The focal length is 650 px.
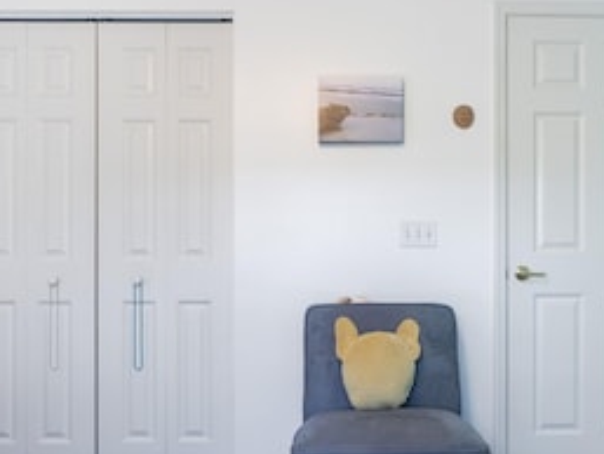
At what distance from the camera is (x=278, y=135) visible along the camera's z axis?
2936 mm

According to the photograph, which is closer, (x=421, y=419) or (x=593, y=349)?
(x=421, y=419)

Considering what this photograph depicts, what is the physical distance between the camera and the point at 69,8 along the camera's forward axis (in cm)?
307

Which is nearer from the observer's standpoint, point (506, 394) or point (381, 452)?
point (381, 452)

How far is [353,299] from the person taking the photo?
2.82 metres

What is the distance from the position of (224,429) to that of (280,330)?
0.54m

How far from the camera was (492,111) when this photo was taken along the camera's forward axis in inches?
113

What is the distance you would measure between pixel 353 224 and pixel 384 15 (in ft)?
3.07

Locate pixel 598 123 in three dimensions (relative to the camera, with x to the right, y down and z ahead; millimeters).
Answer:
(1361, -467, 2879)

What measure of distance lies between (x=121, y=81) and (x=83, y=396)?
4.72 ft

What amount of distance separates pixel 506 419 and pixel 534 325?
45 centimetres

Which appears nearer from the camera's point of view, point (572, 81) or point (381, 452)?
point (381, 452)

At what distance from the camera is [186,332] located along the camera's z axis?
3.01 metres

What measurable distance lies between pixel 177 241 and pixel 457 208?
1.28m

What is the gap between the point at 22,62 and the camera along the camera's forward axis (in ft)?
10.3

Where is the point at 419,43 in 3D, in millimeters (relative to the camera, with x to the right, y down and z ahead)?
(539, -807, 2925)

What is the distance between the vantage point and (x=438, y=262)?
2.85 metres

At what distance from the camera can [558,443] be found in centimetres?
279

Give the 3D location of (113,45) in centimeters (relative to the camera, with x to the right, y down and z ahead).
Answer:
(-83, -80, 310)

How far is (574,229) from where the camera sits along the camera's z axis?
286 cm

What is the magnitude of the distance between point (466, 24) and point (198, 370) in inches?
77.9
